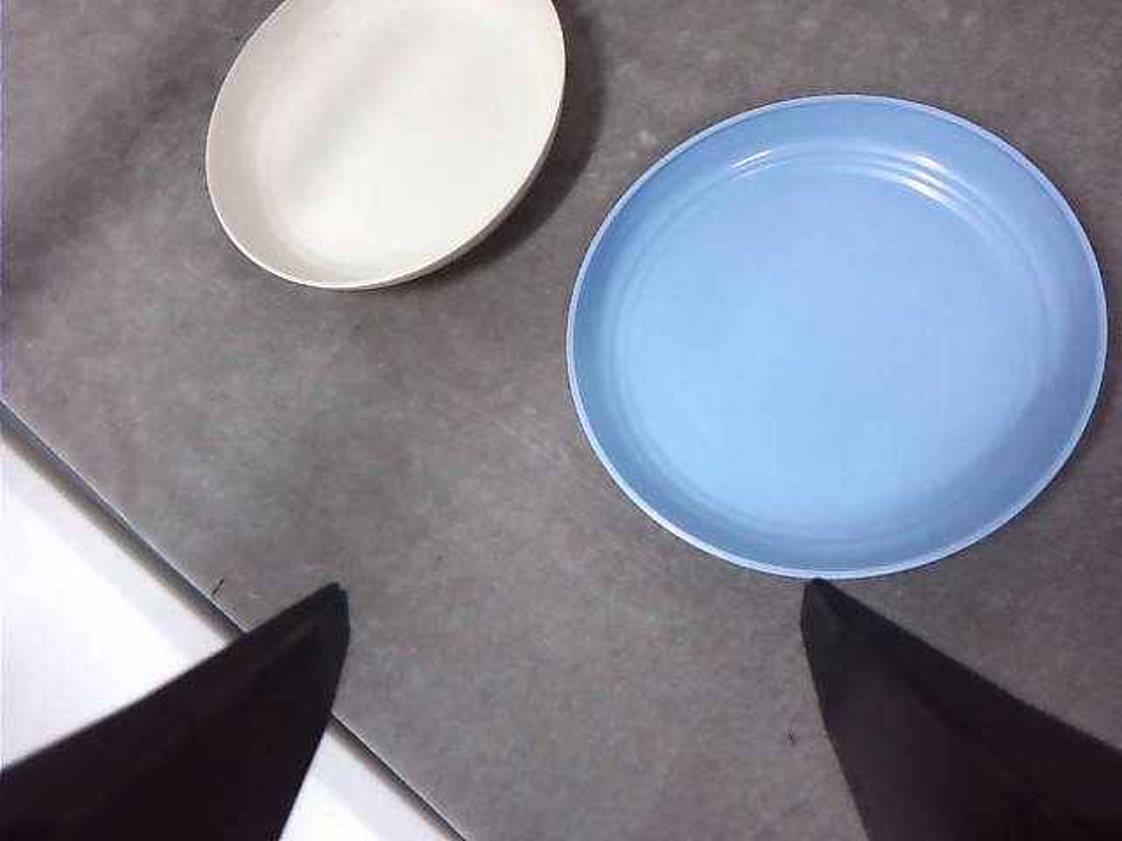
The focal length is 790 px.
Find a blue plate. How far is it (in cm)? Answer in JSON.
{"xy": [838, 310], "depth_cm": 32.8}
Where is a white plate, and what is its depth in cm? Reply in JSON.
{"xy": [379, 135], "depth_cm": 42.4}
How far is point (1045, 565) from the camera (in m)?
0.29
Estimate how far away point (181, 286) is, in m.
0.44
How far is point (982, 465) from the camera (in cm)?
29.3
